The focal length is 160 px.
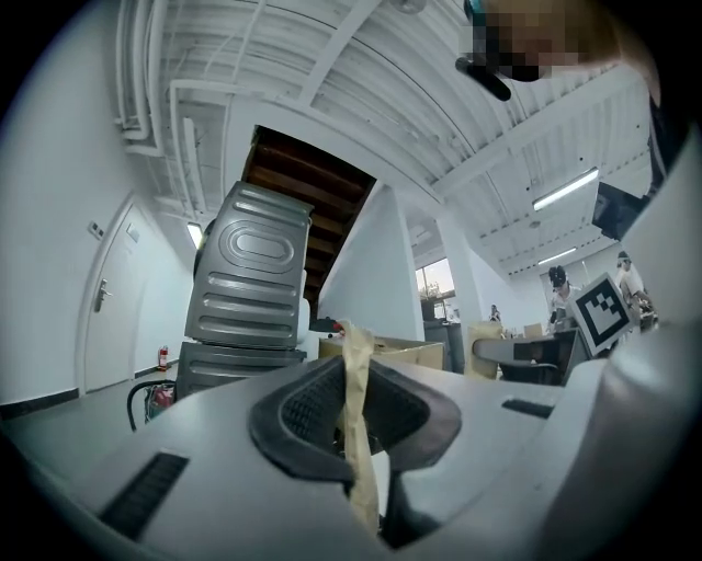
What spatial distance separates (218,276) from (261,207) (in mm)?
419

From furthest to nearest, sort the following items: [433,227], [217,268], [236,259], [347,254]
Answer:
[433,227] → [347,254] → [236,259] → [217,268]

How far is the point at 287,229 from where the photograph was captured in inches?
32.60

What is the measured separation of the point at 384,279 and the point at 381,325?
1.360ft

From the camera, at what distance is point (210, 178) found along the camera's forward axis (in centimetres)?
138.0

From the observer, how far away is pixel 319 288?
2333 mm

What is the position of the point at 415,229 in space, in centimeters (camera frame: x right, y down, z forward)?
(134.2, -103.6, 327.7)

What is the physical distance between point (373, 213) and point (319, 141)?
94.6 cm

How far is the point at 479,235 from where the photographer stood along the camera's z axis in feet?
8.884

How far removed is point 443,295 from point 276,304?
4903 mm

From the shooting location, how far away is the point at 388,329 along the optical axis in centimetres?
132.8

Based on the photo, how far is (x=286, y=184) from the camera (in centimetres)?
140.8

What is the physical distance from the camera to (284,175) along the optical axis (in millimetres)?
1403

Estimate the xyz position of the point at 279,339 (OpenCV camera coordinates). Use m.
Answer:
(-0.310, 0.261, 0.658)

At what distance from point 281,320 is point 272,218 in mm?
522

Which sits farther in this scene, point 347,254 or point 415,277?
point 347,254

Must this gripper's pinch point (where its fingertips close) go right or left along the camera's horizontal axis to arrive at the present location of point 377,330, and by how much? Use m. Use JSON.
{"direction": "right", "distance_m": 0.230}

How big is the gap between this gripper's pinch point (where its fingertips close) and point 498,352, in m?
0.178

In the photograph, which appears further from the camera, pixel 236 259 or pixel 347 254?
pixel 347 254

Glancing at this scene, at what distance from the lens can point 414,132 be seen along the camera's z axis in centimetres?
117.0

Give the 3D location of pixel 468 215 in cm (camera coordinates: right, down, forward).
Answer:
(189.1, -102.2, 224.3)

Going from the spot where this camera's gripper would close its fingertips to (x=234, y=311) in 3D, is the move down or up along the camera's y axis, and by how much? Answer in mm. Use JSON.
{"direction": "down", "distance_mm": 81}

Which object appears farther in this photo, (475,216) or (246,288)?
(475,216)

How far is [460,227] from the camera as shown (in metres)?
1.827

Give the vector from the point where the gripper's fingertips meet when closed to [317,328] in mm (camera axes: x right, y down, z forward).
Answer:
(-307, 388, 1315)

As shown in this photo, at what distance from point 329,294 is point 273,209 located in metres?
1.723

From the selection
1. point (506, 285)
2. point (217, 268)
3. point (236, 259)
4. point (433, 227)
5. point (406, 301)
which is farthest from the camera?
point (506, 285)
